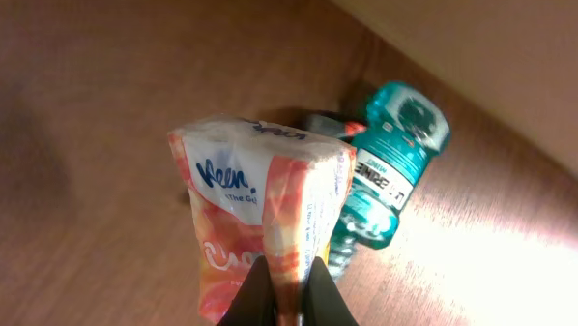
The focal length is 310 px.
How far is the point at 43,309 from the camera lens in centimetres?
22.4

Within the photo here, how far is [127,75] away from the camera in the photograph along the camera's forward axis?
245mm

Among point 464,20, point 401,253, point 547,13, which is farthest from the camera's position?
point 401,253

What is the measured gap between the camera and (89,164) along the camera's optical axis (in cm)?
23.5

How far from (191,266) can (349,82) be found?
0.692 ft

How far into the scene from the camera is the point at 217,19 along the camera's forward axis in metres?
0.265

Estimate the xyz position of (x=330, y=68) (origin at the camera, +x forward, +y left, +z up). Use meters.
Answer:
(0.288, -0.038, 0.087)

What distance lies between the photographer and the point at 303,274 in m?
0.078

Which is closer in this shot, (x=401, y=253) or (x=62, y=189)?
(x=62, y=189)

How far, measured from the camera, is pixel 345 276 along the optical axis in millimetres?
283

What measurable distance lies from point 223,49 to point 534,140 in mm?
340

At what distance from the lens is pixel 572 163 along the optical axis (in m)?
0.345

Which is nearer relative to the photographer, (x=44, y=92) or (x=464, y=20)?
(x=44, y=92)

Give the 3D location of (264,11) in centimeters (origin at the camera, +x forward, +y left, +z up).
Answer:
(27.5, 2.2, 13.5)

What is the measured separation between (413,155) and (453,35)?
4.43 inches

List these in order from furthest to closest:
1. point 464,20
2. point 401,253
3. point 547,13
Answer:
point 401,253, point 464,20, point 547,13

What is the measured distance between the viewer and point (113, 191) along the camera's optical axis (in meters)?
0.239

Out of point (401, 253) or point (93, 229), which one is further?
point (401, 253)

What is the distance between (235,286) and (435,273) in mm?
269

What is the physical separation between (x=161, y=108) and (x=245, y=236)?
193 millimetres

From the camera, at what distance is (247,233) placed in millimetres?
91

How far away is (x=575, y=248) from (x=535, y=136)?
14.0 centimetres

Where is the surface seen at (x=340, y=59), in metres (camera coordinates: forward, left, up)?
(0.291, -0.048, 0.097)
